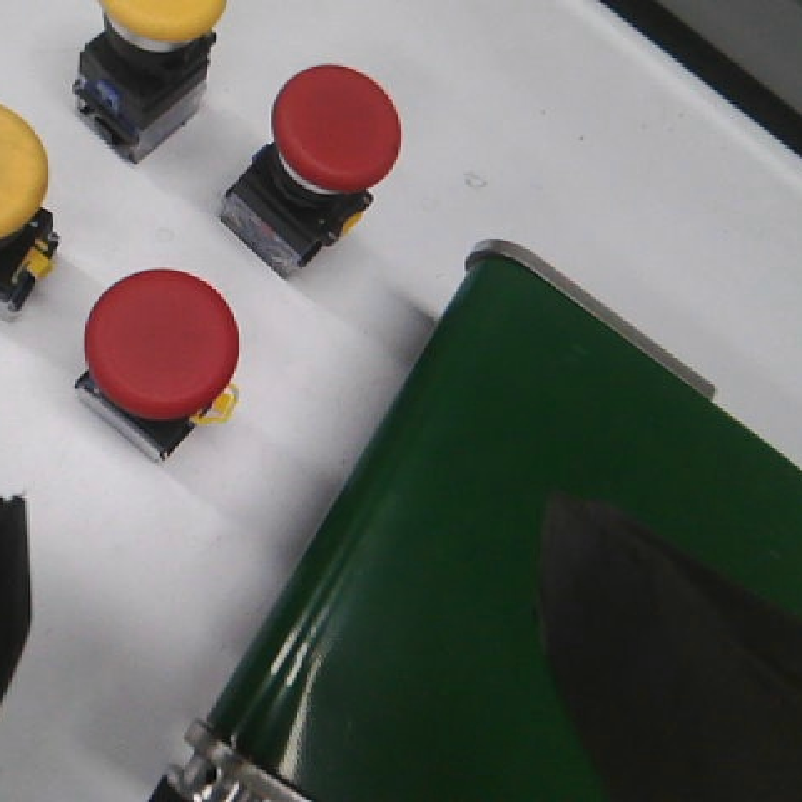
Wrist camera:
Prompt: teleop here, will the red button seen at <161, 329> fit between the pads at 7cm open? Format: JSON
Response: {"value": true}

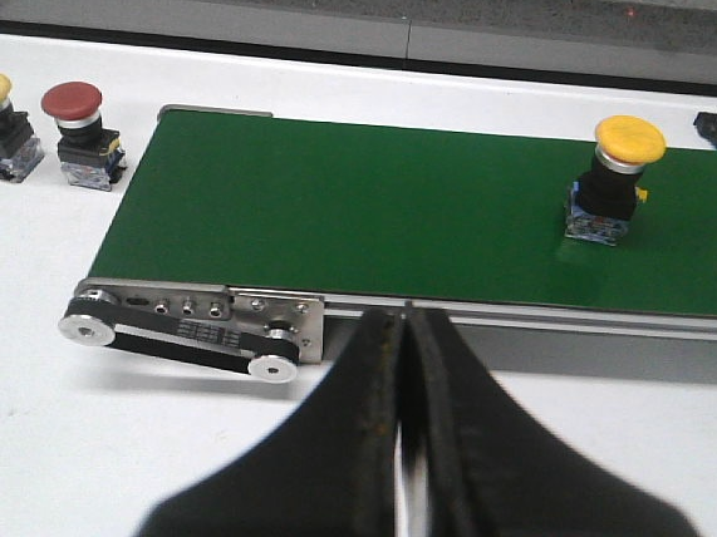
Prompt: teleop here, will the yellow cap seen at <632, 141> fit between the pads at 1.6cm open? Format: JSON
Response: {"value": false}

